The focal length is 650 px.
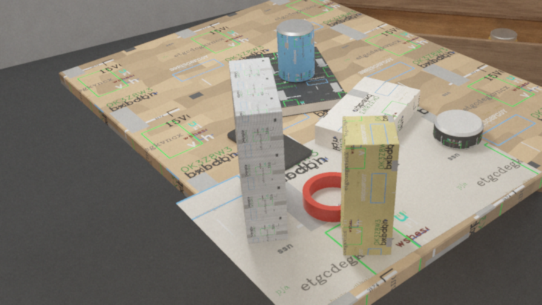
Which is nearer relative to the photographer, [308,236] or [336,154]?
[308,236]

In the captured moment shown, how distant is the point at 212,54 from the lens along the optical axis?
1.493 m

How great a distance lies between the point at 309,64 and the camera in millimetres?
1299

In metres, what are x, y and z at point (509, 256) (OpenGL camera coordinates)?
(0.718, -0.312, -1.953)

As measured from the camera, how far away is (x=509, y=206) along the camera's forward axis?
3.410 ft

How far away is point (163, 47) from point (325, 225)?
0.734 meters

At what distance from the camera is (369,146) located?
825 millimetres

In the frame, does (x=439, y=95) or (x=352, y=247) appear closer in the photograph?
(x=352, y=247)

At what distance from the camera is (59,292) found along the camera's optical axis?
1922 millimetres

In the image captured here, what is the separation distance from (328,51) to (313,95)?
23.9 cm

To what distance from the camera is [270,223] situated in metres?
0.949

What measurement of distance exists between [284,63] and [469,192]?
18.01 inches

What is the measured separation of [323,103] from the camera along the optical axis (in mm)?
1258

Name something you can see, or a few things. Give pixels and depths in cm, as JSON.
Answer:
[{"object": "box", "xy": [368, 184], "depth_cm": 86.0}, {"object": "can", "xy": [296, 50], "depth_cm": 127.0}]

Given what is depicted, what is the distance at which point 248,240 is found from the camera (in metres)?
0.963

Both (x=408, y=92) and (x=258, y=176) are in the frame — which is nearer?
(x=258, y=176)

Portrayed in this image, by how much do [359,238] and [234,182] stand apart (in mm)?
265

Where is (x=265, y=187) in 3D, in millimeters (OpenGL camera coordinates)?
(-7, -50, -910)
